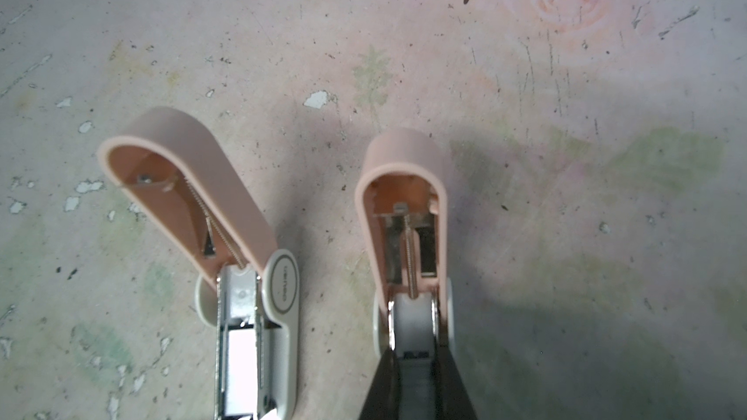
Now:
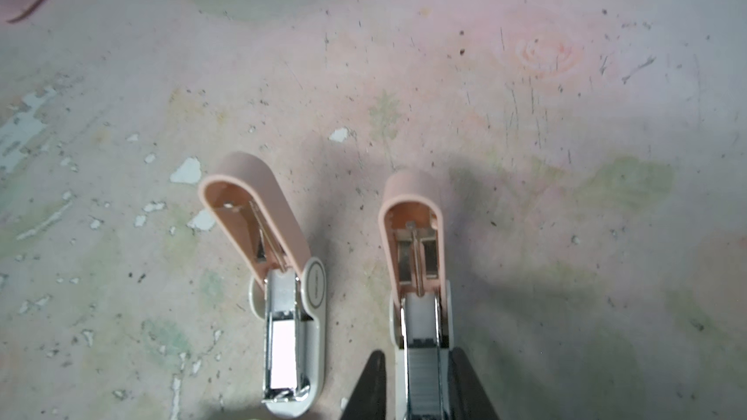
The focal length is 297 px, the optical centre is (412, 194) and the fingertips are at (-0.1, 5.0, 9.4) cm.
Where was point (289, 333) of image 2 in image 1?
[249, 345]
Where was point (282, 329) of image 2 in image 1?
[240, 340]
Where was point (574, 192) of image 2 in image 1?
[602, 169]
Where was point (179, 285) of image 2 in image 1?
[119, 282]
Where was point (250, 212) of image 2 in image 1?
[186, 190]
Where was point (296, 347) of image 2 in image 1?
[258, 362]
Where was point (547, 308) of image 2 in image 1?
[570, 310]
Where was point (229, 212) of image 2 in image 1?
[155, 190]
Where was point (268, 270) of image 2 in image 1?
[221, 265]
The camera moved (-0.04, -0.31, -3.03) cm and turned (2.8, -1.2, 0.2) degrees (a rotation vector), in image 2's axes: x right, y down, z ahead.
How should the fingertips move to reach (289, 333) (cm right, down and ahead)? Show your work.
Match in image 1: (249, 345)
Lens distortion: small
Without the rotation = (249, 345) rotated by (-2.8, 1.2, -0.2) degrees = (253, 362)
Parallax in x = 253 - 289 = -36 px
Pixels from centre = 253 - 412 = -159 px
Depth = (focal length * move right - pixels from centre * move ahead) / parallax = (297 * (-0.04) - (-159) * (-3.03)) / (-36) = (-11.88 - 481.77) / (-36) = -493.65 / (-36) = 13.7 cm
Right of the camera ≈ -5.7 cm
Down from the camera ≈ 6.0 cm
From the fingertips = (right, down, depth) - fingertips = (-5.7, 6.0, 13.7) - (-0.1, 5.0, 9.4) = (-5.6, 1.0, 4.3) cm
If I closed now, would that point be between the fingertips? no
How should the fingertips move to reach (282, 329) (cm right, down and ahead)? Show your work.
Match in image 1: (240, 340)
Lens distortion: small
Without the rotation = (240, 340) rotated by (-2.8, 1.2, -0.2) degrees = (244, 357)
Parallax in x = 244 - 282 = -38 px
Pixels from centre = 244 - 412 = -168 px
Depth = (focal length * move right - pixels from centre * move ahead) / parallax = (297 * (-0.04) - (-168) * (-3.03)) / (-38) = (-11.88 - 509.04) / (-38) = -520.92 / (-38) = 13.7 cm
Right of the camera ≈ -6.0 cm
Down from the camera ≈ 5.8 cm
From the fingertips = (right, down, depth) - fingertips = (-6.0, 5.8, 13.7) - (-0.1, 5.0, 9.4) = (-5.9, 0.8, 4.3) cm
If I closed now, would that point be between the fingertips? no
